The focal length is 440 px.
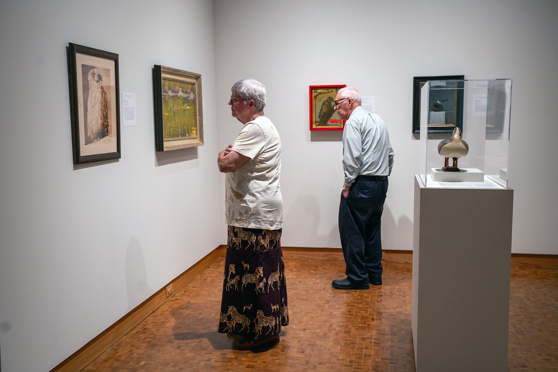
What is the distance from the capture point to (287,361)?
9.14 feet

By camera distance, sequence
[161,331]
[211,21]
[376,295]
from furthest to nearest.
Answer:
[211,21] > [376,295] > [161,331]

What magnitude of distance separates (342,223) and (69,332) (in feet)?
7.79

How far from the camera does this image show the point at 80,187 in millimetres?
2686

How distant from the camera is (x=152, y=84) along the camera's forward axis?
356 centimetres

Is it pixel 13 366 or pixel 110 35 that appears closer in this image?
pixel 13 366

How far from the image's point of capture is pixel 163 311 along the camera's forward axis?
3592 millimetres

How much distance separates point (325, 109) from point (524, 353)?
116 inches

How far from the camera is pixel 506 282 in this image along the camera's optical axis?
2311mm

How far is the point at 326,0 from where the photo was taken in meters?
4.69

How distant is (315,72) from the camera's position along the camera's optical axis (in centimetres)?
481

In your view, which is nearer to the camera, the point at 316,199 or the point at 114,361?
the point at 114,361

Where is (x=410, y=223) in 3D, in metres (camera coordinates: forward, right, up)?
(4.80, 1.43, -0.40)

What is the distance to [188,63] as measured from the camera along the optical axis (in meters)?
4.25

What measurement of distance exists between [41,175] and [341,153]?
3175 millimetres

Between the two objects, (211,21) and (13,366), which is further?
(211,21)

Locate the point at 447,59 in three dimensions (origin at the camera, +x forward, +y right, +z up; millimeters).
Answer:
(4520, 1722, 1291)

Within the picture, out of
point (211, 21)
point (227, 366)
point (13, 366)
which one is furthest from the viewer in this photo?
point (211, 21)

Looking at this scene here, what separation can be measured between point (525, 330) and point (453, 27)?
9.69 ft

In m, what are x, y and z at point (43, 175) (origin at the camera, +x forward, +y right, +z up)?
(2.40, -1.28, 0.06)

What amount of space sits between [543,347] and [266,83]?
3531 millimetres

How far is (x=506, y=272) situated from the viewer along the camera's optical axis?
90.7 inches

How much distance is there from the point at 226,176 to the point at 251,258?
564 millimetres
